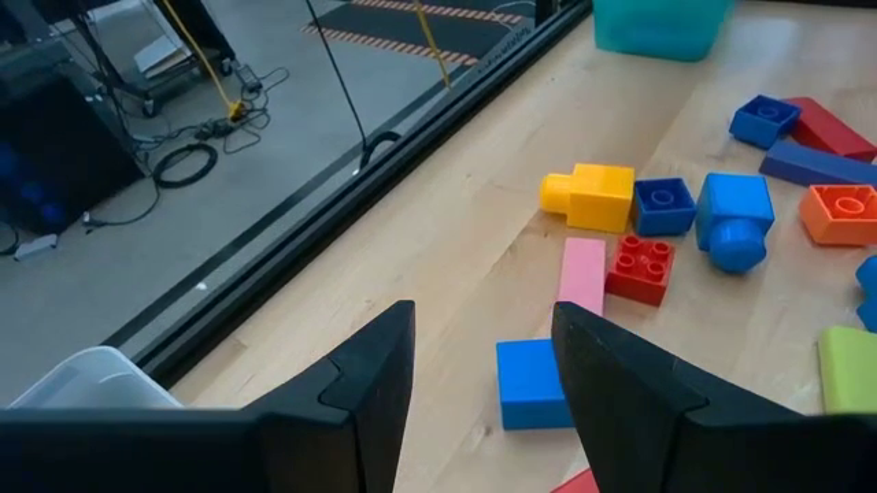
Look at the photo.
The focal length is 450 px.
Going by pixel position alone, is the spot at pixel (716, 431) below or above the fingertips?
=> below
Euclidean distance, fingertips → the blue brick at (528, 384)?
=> 4.0 in
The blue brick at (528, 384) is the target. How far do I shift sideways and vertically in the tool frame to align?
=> 1.1 in right, 2.7 in down
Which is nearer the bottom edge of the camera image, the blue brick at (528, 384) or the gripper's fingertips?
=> the blue brick at (528, 384)
